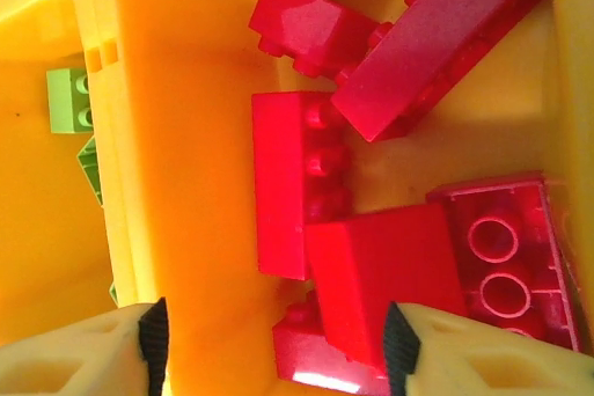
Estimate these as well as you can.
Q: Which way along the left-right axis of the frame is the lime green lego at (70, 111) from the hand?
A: Left.
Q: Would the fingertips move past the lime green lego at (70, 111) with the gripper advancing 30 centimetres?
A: Yes.
